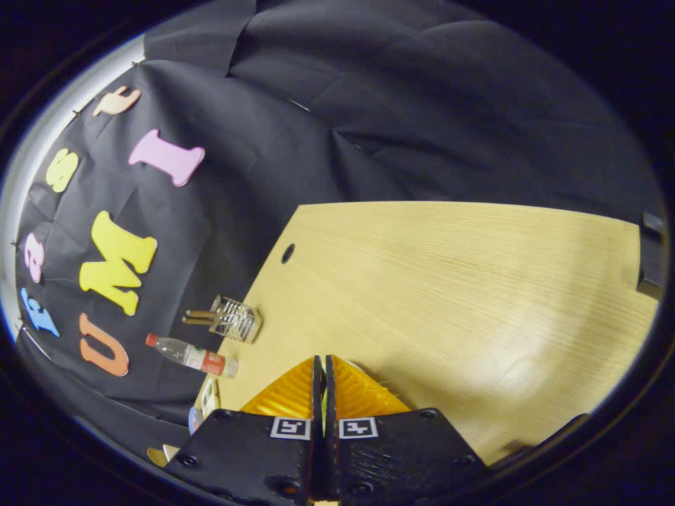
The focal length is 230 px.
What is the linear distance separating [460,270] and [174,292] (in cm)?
85.4

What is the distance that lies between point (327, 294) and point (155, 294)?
0.725 m

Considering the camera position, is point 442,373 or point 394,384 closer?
point 442,373

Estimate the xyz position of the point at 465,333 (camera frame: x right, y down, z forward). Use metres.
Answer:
(0.096, 0.068, 0.139)

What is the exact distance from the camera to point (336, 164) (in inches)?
31.49

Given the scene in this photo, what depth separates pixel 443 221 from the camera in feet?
0.682

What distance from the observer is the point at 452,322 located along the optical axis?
0.503 ft

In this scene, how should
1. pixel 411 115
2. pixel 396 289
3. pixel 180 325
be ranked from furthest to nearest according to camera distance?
1. pixel 180 325
2. pixel 411 115
3. pixel 396 289

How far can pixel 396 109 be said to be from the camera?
47.5 cm

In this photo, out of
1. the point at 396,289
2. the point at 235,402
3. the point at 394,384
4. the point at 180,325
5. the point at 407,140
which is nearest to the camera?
the point at 394,384

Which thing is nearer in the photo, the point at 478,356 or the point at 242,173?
the point at 478,356

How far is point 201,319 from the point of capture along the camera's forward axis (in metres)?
0.343

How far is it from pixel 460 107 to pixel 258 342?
74.3 cm

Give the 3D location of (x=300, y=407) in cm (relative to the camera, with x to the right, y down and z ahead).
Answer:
(-1.6, 7.8, 7.6)

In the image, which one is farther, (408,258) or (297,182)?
(297,182)

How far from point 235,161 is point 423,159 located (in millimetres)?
630

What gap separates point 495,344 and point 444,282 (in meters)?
0.078

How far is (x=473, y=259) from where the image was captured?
0.164 meters

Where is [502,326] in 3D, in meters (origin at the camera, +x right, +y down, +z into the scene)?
(0.116, 0.058, 0.119)

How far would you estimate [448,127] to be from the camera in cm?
44.5

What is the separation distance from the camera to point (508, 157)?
40.0 cm

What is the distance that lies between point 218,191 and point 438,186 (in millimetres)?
767

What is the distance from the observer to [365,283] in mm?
255
